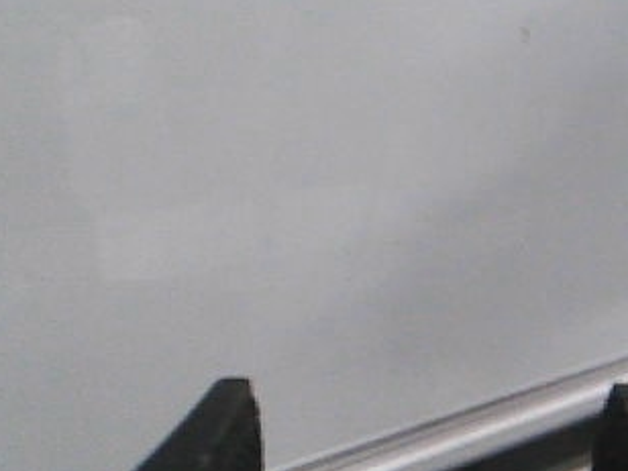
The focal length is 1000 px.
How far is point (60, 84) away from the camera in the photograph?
0.22 meters

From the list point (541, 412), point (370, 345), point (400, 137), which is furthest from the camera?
point (541, 412)

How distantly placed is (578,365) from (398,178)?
129mm

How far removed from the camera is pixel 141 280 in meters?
0.25

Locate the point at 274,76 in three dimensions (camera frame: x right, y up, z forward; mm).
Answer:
(-10, 39, 244)

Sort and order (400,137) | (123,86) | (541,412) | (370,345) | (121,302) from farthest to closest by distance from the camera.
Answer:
(541,412), (370,345), (400,137), (121,302), (123,86)

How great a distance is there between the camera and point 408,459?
12.68 inches

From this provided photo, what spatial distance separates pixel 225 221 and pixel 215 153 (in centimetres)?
1.8

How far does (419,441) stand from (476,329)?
0.132 feet

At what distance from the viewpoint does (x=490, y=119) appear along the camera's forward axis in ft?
0.95

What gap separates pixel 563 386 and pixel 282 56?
0.605ft

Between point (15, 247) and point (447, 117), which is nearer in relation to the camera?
point (15, 247)

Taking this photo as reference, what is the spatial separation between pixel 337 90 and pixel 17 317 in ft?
0.30

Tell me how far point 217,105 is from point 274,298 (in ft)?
0.19

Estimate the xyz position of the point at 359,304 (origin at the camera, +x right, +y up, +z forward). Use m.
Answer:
(0.013, -0.020, 0.290)

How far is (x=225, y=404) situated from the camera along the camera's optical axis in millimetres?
105

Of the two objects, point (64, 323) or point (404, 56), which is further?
point (404, 56)

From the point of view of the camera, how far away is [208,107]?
9.36 inches

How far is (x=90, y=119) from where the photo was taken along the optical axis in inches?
8.80

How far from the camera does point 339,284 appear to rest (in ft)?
0.93

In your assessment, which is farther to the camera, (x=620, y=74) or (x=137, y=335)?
(x=620, y=74)

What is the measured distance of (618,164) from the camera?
33.5cm

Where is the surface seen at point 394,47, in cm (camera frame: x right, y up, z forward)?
(2.1, 4.9, 26.2)
